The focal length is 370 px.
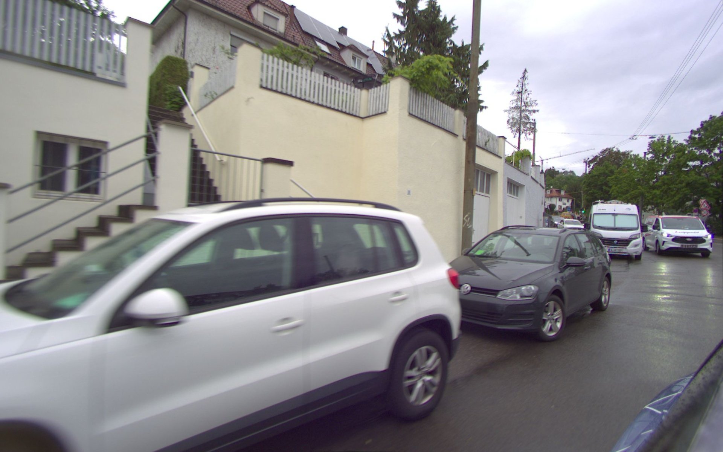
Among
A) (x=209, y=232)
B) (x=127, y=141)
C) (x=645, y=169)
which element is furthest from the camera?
(x=645, y=169)

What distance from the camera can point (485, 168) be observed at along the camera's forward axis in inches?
520

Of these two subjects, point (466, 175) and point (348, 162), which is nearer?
point (348, 162)

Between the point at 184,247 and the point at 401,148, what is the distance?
7.39 m

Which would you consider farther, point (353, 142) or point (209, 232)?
point (353, 142)

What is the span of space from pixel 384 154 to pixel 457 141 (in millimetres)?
3009

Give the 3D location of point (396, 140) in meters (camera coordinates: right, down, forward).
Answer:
(0.95, -1.86, 8.91)

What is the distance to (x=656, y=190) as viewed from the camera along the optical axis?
4678 centimetres

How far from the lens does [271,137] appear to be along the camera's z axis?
7999 millimetres

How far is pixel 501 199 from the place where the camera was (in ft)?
45.1

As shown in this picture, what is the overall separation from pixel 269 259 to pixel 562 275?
4023 mm

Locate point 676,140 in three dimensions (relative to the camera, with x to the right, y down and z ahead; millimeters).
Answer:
(40718, -9924, 47641)

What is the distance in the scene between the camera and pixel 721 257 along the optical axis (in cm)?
1669

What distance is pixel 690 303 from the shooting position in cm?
716

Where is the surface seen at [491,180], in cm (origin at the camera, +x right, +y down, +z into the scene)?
(499, -145, 1379)

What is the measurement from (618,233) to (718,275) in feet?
18.4

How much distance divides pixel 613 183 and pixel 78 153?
264 ft

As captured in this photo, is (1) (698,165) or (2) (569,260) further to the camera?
(1) (698,165)

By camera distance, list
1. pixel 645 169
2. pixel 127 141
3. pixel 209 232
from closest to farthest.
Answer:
pixel 209 232 < pixel 127 141 < pixel 645 169

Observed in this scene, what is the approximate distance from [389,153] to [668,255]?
55.9 feet

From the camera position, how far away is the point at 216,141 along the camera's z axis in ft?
28.3

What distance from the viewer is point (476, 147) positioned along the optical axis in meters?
10.7

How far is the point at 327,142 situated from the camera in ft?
29.5
